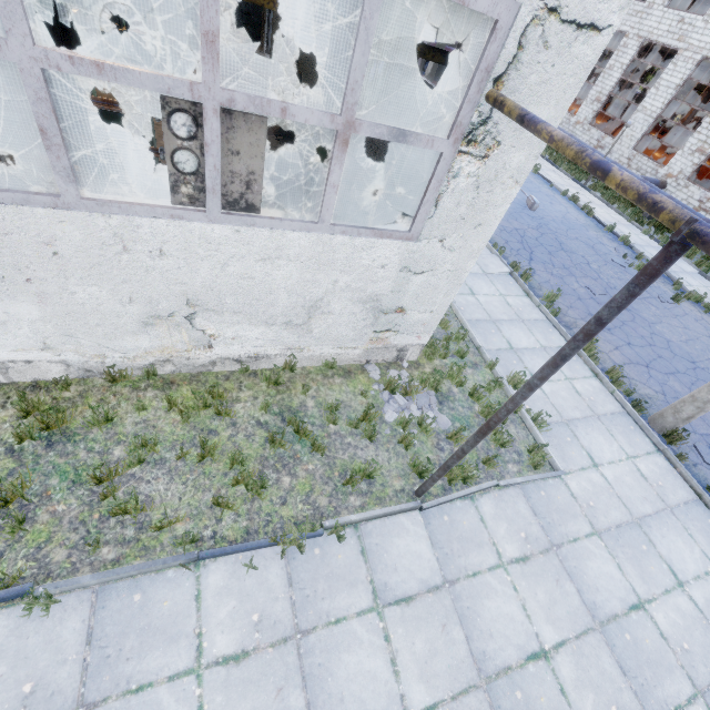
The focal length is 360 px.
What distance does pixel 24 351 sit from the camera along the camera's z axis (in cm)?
462

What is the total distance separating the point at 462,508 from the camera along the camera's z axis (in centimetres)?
550

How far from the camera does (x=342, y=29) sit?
3617 millimetres

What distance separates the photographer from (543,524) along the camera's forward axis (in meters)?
5.69

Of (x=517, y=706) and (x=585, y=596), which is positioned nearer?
(x=517, y=706)

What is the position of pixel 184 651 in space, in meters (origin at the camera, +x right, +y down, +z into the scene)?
(-1.75, 3.04, 3.64)

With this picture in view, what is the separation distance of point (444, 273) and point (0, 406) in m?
6.50

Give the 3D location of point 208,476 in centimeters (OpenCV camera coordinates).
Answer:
(-199, 165, 482)

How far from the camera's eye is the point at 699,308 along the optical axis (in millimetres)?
13430

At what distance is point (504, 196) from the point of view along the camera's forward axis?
4.84 metres

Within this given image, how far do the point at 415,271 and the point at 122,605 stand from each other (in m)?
5.45

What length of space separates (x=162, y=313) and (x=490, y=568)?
5.75 m

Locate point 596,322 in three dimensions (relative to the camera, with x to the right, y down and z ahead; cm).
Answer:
(190, -26, 279)

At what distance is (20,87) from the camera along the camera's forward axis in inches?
119

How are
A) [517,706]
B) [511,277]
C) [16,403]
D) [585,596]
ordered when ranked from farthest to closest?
[511,277]
[585,596]
[16,403]
[517,706]

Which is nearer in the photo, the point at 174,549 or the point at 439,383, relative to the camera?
the point at 174,549

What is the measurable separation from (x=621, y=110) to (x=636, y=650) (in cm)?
4225

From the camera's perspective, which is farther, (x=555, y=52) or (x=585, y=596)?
(x=585, y=596)

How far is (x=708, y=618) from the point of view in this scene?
5.38 m

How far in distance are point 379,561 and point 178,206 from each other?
4939 mm

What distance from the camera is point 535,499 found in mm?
5953

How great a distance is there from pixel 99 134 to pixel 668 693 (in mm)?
14335

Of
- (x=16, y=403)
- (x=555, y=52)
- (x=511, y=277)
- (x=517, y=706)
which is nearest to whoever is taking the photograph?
(x=555, y=52)
